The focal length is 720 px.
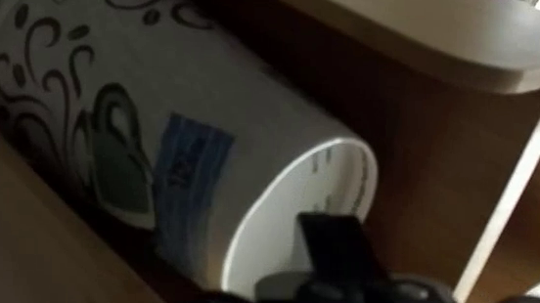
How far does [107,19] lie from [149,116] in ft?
0.130

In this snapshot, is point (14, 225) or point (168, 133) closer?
point (168, 133)

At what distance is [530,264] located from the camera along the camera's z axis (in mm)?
312

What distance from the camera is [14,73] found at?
0.221m

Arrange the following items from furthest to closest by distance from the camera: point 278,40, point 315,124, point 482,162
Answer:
1. point 278,40
2. point 482,162
3. point 315,124

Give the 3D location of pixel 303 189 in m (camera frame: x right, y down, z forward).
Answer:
(0.008, 0.010, 0.186)

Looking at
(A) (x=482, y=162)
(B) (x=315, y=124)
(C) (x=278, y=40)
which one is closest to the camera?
(B) (x=315, y=124)

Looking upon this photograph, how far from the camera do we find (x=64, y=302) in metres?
0.196

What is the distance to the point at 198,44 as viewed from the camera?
0.204 meters

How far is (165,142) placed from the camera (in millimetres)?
188

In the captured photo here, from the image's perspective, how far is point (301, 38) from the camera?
233mm

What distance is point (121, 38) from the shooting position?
0.680 feet

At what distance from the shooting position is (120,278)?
0.577ft

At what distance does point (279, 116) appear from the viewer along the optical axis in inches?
7.24

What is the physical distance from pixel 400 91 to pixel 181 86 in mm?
65

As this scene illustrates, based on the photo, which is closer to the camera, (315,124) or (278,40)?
(315,124)

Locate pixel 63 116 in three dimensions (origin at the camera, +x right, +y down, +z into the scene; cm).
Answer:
(-6.2, -1.0, 20.9)

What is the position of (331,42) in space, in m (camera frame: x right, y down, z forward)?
(0.018, -0.033, 0.226)

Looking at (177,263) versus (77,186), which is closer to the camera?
(177,263)

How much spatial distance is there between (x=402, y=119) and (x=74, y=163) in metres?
0.097

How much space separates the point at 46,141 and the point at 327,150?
0.087 meters

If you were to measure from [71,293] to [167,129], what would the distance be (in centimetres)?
5.3

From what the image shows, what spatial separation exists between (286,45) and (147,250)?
8.6 centimetres
